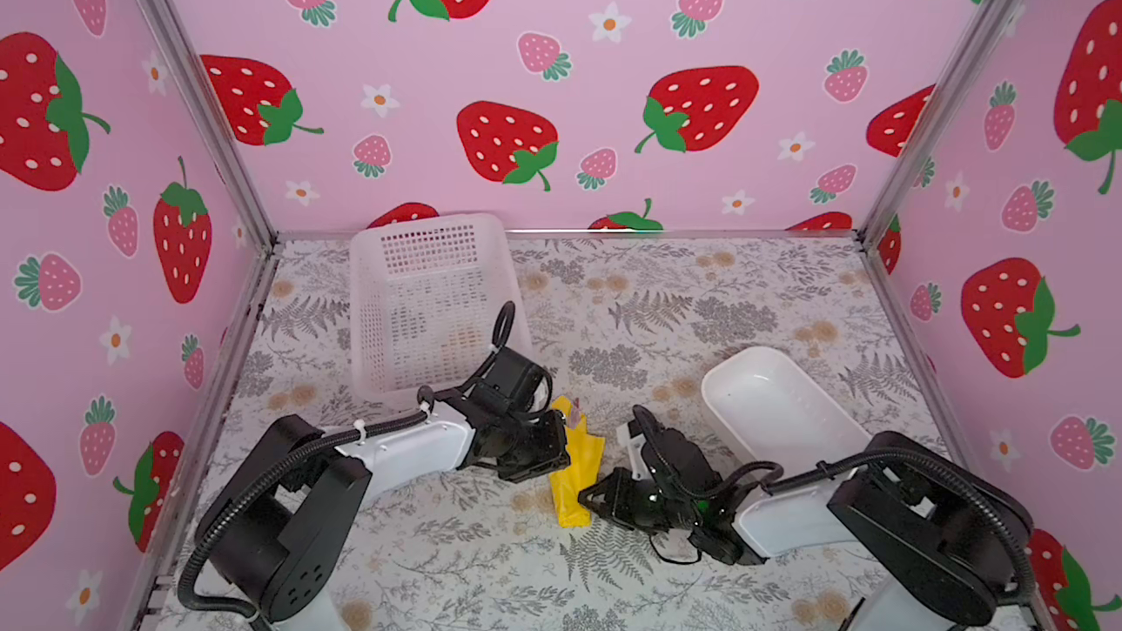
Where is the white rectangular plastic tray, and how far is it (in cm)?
(753, 399), 100.7 cm
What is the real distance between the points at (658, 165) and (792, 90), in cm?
25.1
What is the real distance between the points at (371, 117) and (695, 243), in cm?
64.2
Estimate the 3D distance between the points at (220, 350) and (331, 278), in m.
0.226
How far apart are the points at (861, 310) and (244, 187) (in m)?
1.134
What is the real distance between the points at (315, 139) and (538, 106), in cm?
39.5
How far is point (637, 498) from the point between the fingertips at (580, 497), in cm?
11.9
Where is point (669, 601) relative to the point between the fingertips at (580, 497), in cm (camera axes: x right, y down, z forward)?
11.0, 10.8, -8.3
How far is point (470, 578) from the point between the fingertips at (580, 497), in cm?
18.4
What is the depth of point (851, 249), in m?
1.231
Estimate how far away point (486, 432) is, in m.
0.681
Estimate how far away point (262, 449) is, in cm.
50.0
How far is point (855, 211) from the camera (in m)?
1.247
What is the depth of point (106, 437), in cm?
82.1
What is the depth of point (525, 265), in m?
1.203
